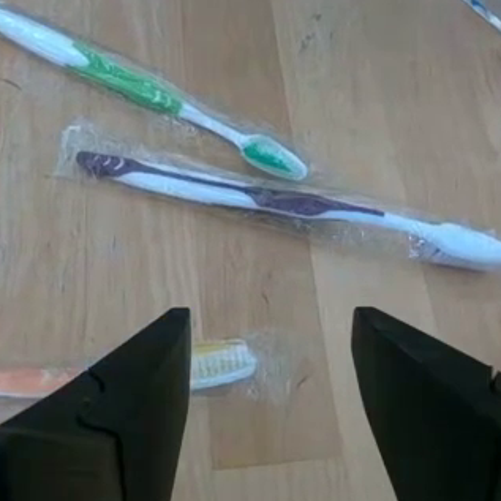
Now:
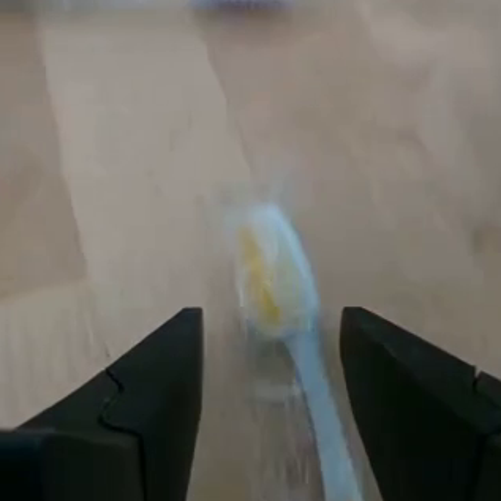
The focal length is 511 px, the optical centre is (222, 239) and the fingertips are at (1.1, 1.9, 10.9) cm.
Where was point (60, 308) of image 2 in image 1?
[324, 473]
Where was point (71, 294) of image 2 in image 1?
[332, 464]
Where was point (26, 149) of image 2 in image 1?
[307, 353]
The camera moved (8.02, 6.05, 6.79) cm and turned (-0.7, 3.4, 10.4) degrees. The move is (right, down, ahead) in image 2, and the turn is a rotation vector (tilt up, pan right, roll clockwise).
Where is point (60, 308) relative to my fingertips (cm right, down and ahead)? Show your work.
Match in image 1: (324, 473)
Lens distortion: small
Corrected for the turn = (324, 473) rotated by (0.7, -3.4, -10.4) degrees = (332, 444)
Parallax in x = 332 - 60 = 272 px
Pixels from centre = 332 - 222 = 110 px
Depth = (focal length * move right - pixels from centre * move ahead) / parallax = (511 * 8.02 - 110 * 6.79) / 272 = (4098.22 - 746.9) / 272 = 3351.32 / 272 = 12.3 cm
Right of the camera = (x - centre x) * depth / focal length = (60 - 222) * 12.3 / 511 = -3.9 cm
Down from the camera = (y - centre y) * depth / focal length = (308 - 239) * 12.3 / 511 = 1.7 cm
From the fingertips = (right, down, depth) - fingertips = (-3.9, 1.7, 12.3) - (1.1, 1.9, 10.9) = (-5.0, -0.2, 1.4) cm
Would the fingertips close on that exact spot? maybe
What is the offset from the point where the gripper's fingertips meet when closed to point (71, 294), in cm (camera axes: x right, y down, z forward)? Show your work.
Match in image 1: (332, 464)
Lens distortion: small
Corrected for the turn = (332, 464) rotated by (0.7, -3.4, -10.4) degrees = (338, 433)
Parallax in x = 338 - 71 = 267 px
Pixels from centre = 338 - 222 = 116 px
Depth = (focal length * move right - pixels from centre * move ahead) / parallax = (511 * 8.02 - 116 * 6.79) / 267 = (4098.22 - 787.64) / 267 = 3310.58 / 267 = 12.4 cm
Right of the camera = (x - centre x) * depth / focal length = (71 - 222) * 12.4 / 511 = -3.7 cm
Down from the camera = (y - centre y) * depth / focal length = (294 - 239) * 12.4 / 511 = 1.3 cm
From the fingertips = (right, down, depth) - fingertips = (-3.7, 1.3, 12.4) - (1.1, 1.9, 10.9) = (-4.8, -0.6, 1.5) cm
Would the fingertips close on that exact spot? no
